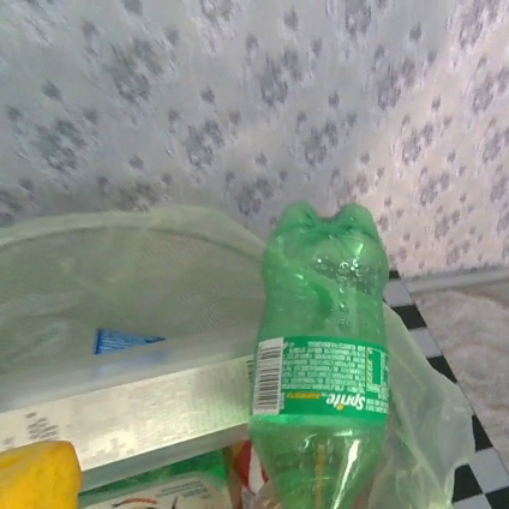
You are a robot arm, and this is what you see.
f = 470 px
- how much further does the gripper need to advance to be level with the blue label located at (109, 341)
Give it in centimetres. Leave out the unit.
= 16.8
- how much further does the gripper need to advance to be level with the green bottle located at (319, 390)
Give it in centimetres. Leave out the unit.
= 8.1
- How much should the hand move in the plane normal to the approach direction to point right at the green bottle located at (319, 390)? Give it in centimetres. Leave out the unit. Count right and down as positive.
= (0.8, 4.4)
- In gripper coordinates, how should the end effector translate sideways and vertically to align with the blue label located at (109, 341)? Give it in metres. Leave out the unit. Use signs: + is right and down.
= (-0.112, 0.077)
